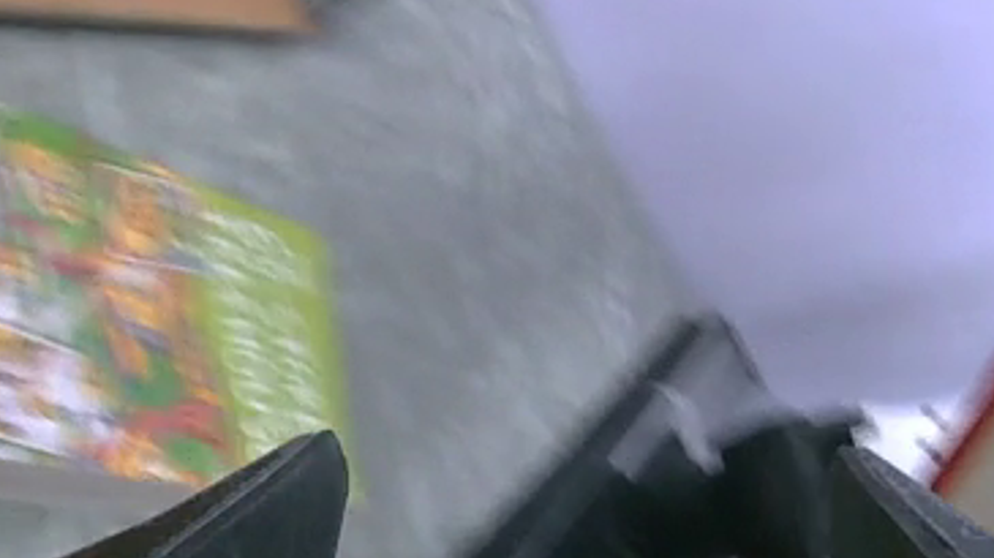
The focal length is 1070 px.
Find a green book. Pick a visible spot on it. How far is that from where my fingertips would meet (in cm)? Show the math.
Where the fingertips would meet: at (580, 463), depth ≈ 14.9 cm
Green book: at (17, 308), depth ≈ 33.4 cm
Ahead = object depth − fingertip depth = 33.4 − 14.9 = 18.5 cm
Right of the fingertips ≈ -18.5 cm
Down from the fingertips ≈ -2.6 cm
Distance = √(ahead² + right² + down²) = √(18.5² + (-18.5)² + (-2.6)²) = 26.3 cm
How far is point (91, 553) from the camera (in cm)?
9.8
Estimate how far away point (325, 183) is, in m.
0.527
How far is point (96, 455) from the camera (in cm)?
33.8
